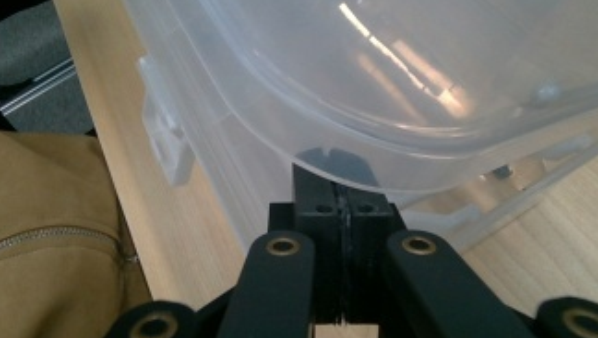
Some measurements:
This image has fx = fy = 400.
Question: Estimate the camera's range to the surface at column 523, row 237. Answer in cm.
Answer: I'd estimate 25 centimeters.

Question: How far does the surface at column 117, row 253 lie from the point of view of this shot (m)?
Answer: 0.30 meters, roughly.

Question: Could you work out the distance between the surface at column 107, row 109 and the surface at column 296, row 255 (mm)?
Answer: Looks like 359 millimeters.

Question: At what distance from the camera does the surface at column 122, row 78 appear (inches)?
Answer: 15 inches.

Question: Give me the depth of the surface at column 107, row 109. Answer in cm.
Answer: Estimated at 37 centimeters.

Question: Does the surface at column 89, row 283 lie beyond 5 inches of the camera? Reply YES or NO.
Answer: YES.

